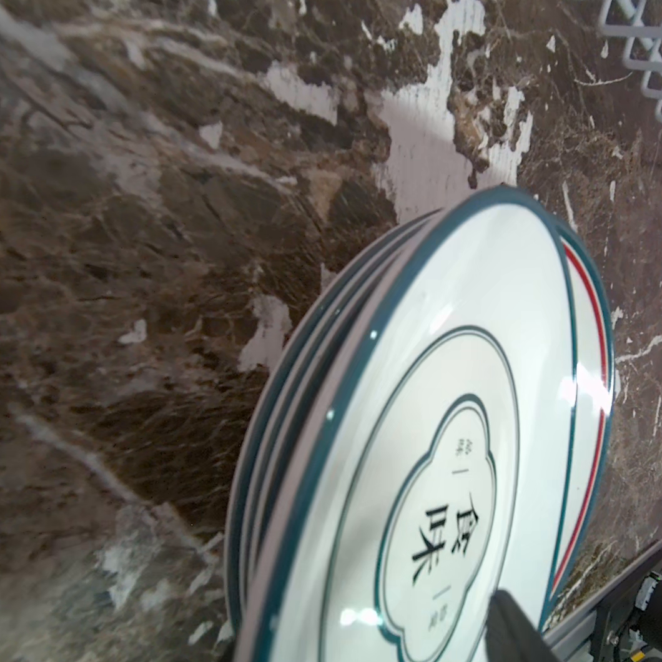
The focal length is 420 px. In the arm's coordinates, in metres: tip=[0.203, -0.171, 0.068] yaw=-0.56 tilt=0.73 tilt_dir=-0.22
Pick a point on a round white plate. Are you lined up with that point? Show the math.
Round white plate: pixel (419, 513)
Going straight down, the gripper lands at: (260, 501)
Gap right in the image ≈ 0.031 m
Gap up in the image ≈ 0.003 m
Image right, in the arm's axes = (cos(yaw), sin(yaw)) = (cos(-0.56), sin(-0.56)) = (0.847, -0.531)
Image up, in the arm's axes = (-sin(yaw), cos(yaw)) = (0.531, 0.847)
Move = gap right * image right + gap up * image up = 0.031 * (0.847, -0.531) + 0.003 * (0.531, 0.847) = (0.028, -0.014) m
Target = tip + move = (0.203, -0.171) + (0.028, -0.014) = (0.231, -0.185) m
Length of the move = sqrt(0.028^2 + (-0.014)^2) = 0.031 m
Lined up (within 0.02 m)? 0.031 >= 0.02, so no
